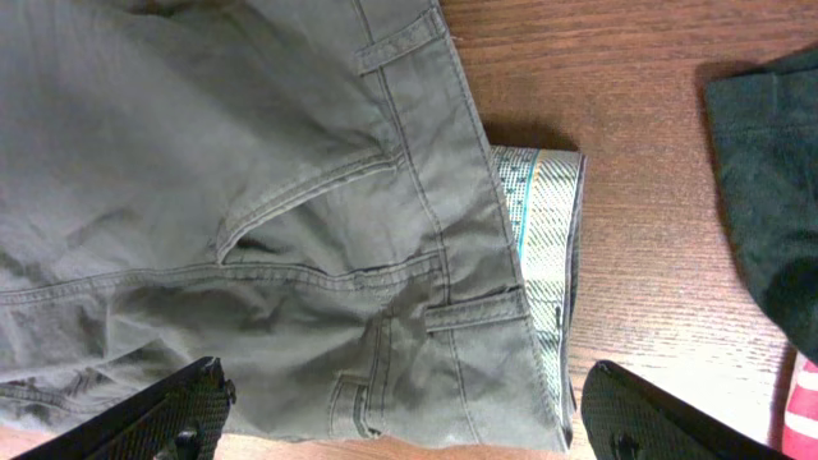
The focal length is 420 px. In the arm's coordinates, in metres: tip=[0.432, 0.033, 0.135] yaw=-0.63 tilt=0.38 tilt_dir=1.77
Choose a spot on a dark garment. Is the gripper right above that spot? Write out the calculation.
Dark garment: pixel (762, 102)
Going straight down, the gripper lands at: (468, 270)
Error right in the picture ≈ 0.116 m
Error up in the picture ≈ 0.073 m
Picture right, in the arm's axes = (cos(yaw), sin(yaw)) = (cos(-0.63), sin(-0.63)) = (0.808, -0.589)
Picture up, in the arm's axes = (-sin(yaw), cos(yaw)) = (0.589, 0.808)
Move = error right × picture right + error up × picture up = 0.116 × (0.808, -0.589) + 0.073 × (0.589, 0.808) = (0.137, -0.009) m
New position = tip + move = (0.432, 0.033) + (0.137, -0.009) = (0.569, 0.024) m
Length of the move = √(0.137² + (-0.009)²) = 0.137 m
Lined up (within 0.02 m)? 0.137 ≥ 0.02, so no
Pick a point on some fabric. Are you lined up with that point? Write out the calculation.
Fabric: pixel (253, 215)
Going straight down, the gripper lands at: (468, 270)
Error right in the picture ≈ -0.113 m
Error up in the picture ≈ 0.019 m
Picture right, in the arm's axes = (cos(yaw), sin(yaw)) = (cos(-0.63), sin(-0.63)) = (0.808, -0.589)
Picture up, in the arm's axes = (-sin(yaw), cos(yaw)) = (0.589, 0.808)
Move = error right × picture right + error up × picture up = -0.113 × (0.808, -0.589) + 0.019 × (0.589, 0.808) = (-0.080, 0.082) m
New position = tip + move = (0.432, 0.033) + (-0.080, 0.082) = (0.352, 0.115) m
Length of the move = √((-0.080)² + 0.082²) = 0.115 m
Lined up (within 0.02 m)? 0.115 ≥ 0.02, so no
